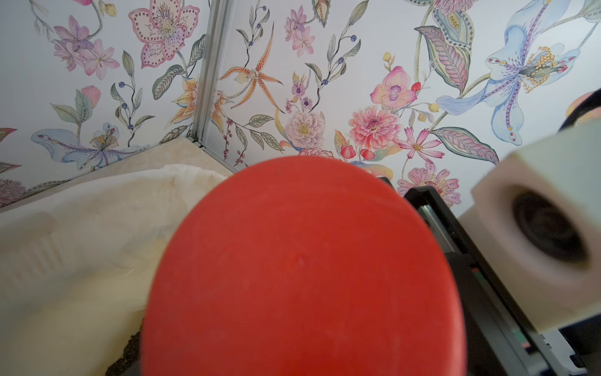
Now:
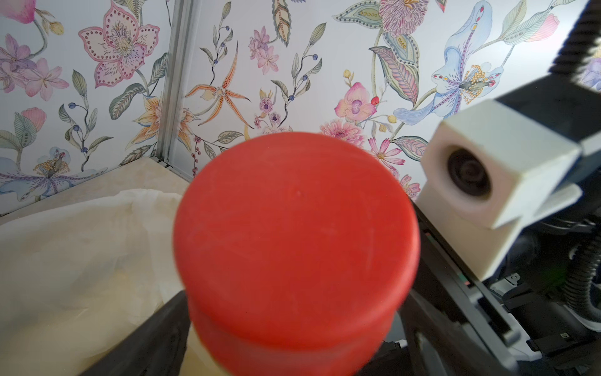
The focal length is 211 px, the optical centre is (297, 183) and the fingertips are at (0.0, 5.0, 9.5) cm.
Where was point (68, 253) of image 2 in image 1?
[120, 218]
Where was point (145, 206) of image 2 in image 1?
[186, 181]
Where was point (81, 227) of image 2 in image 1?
[132, 196]
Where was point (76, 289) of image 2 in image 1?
[126, 250]
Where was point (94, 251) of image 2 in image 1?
[141, 218]
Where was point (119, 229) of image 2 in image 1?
[162, 200]
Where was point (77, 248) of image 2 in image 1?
[128, 214]
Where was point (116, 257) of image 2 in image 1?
[159, 226]
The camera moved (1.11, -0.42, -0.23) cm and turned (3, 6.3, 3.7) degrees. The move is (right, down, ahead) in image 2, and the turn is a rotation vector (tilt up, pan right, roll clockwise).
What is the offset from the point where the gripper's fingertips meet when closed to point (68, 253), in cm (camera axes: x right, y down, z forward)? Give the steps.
Same point in image 1: (120, 218)
Lens distortion: small
Without the rotation = (120, 218) rotated by (-3, -6.3, -3.7) degrees = (77, 248)
Shift in x = 77 − 68 = 9 px, too small to triangulate
Depth by eye ≈ 18.2 cm
Right of the camera ≈ -19.8 cm
Down from the camera ≈ 5.7 cm
Offset = (right, down, depth) − fingertips = (-19.8, 5.7, 18.2) − (0.0, 5.0, 9.5) = (-19.8, 0.7, 8.7) cm
Would the fingertips close on that exact spot? no
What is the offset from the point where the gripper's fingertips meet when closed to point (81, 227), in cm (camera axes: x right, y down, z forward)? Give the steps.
Same point in image 1: (132, 196)
Lens distortion: small
Without the rotation = (132, 196) rotated by (-3, -6.3, -3.7) degrees = (91, 222)
Shift in x = 91 − 81 = 10 px
Pixels from centre = 91 − 297 = -206 px
Depth = (focal length × move right − pixels from centre × move ahead) ÷ shift = (211 × 1.11 − (-206) × (-0.23)) ÷ 10 = (234.21 − 47.38) ÷ 10 = 186.83 ÷ 10 = 18.7 cm
Right of the camera ≈ -19.2 cm
Down from the camera ≈ 3.7 cm
Offset = (right, down, depth) − fingertips = (-19.2, 3.7, 18.7) − (0.0, 5.0, 9.5) = (-19.2, -1.3, 9.2) cm
Would the fingertips close on that exact spot? no
